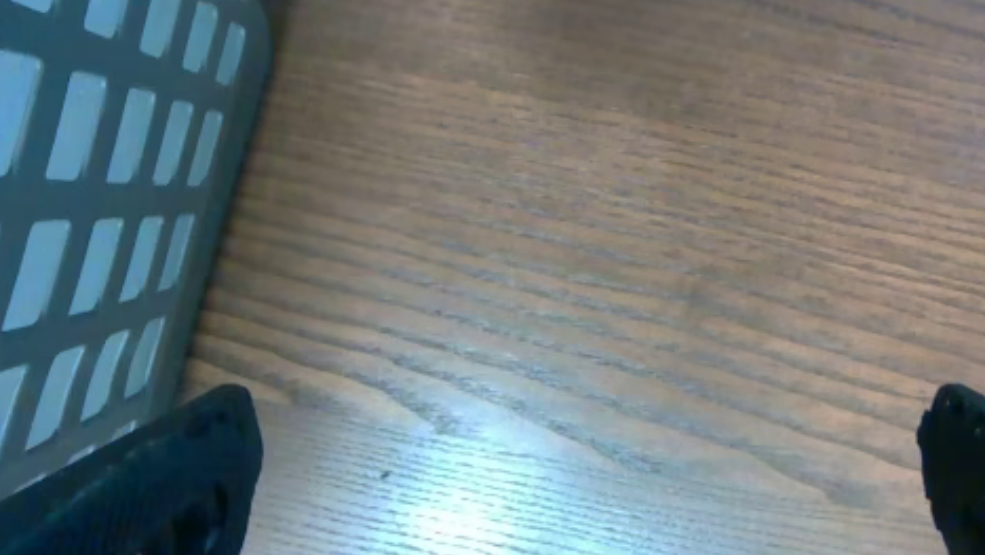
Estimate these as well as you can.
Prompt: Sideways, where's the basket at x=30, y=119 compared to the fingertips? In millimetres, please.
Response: 122mm to the left or so.

